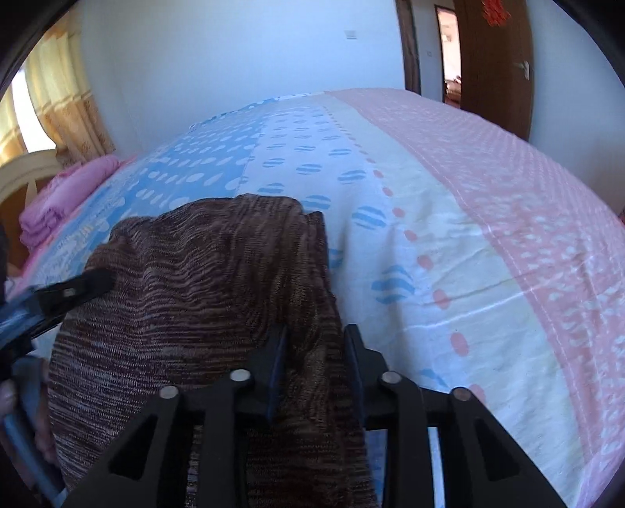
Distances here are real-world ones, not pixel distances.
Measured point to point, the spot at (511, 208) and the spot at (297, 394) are 249 mm apart.
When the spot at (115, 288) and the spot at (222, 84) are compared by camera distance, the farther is the spot at (222, 84).
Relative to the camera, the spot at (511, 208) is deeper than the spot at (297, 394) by 88 mm.
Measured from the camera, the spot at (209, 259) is 143 mm away.
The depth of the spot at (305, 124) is 433 mm.
